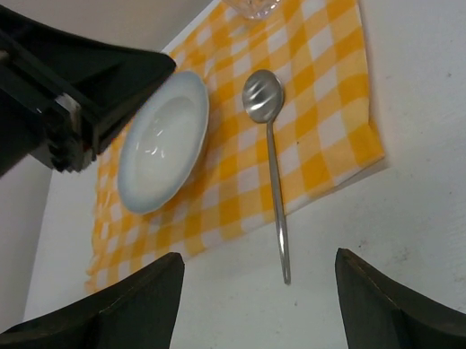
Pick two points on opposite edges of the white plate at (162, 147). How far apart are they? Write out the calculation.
Real size ≈ 17.4 cm
Edge pixels: (133, 212), (195, 74)
Size in pixels = sqrt((195 - 133)^2 + (212 - 74)^2) = 151 px
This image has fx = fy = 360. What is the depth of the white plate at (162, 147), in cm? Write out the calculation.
Depth = focal length * real size / size in pixels = 360 * 17.4 / 151 = 41.5 cm
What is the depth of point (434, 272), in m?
0.22
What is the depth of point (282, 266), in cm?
29.7
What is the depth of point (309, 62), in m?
0.33
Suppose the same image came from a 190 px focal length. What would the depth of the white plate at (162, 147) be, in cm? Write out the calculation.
Depth = focal length * real size / size in pixels = 190 * 17.4 / 151 = 21.9 cm
